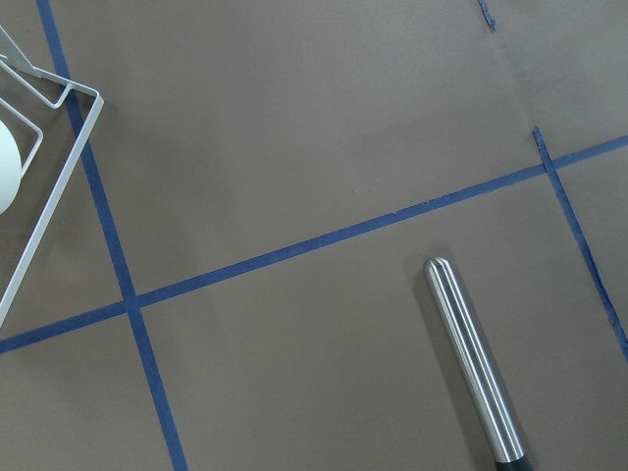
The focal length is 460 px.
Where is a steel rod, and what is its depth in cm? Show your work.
Pixel: (472, 363)
Edge pixels: (462, 371), (491, 361)
Apparent size = √((491 - 462)² + (371 - 361)²) = 31 px
True size ≈ 2.6 cm
Depth = focal length · true size / apparent size = 460 · 2.6 / 31 = 38.6 cm
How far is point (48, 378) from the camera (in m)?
0.348
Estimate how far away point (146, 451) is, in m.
0.349
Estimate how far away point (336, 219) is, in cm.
40.3
